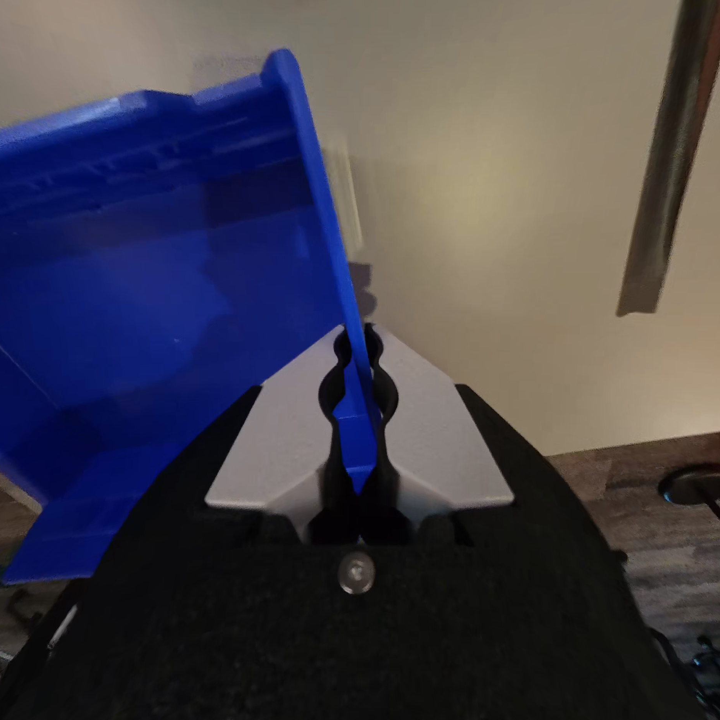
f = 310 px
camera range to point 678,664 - 116cm
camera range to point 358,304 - 21cm
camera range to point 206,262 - 19cm
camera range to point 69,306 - 21cm
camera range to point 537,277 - 19cm
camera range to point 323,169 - 9cm
